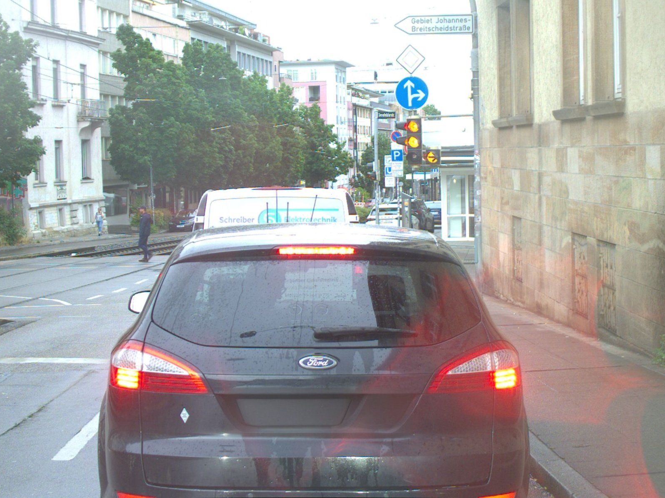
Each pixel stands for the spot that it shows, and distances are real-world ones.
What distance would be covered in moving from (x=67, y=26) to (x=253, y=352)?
237ft

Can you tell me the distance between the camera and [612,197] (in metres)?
15.2

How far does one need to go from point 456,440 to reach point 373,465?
1.37 ft

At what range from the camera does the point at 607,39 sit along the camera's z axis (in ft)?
49.8

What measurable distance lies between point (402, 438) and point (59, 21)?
72.4 metres

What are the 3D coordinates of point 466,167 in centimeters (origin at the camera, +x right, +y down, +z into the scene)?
(396, -240, 4223)

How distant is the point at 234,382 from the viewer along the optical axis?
523 centimetres

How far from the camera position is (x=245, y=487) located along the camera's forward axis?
17.1ft

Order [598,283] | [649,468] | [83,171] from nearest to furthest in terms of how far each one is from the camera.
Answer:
[649,468]
[598,283]
[83,171]

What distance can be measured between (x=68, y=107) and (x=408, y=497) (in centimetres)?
7280

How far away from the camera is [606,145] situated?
15.3 metres

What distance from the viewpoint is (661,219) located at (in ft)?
43.0

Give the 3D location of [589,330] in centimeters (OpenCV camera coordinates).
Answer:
(300, 94, 1667)

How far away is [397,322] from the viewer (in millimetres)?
5192

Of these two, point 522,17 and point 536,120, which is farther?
point 522,17

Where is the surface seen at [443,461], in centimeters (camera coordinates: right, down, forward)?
(41, 79, 531)

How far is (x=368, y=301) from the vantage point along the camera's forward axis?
5.34m

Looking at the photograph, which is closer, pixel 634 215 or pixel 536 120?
pixel 634 215

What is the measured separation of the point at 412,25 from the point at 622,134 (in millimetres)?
10462

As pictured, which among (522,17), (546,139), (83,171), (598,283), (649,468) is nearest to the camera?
(649,468)

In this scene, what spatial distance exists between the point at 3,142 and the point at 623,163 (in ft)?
201

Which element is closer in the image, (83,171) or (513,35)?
(513,35)

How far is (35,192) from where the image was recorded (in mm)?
72188
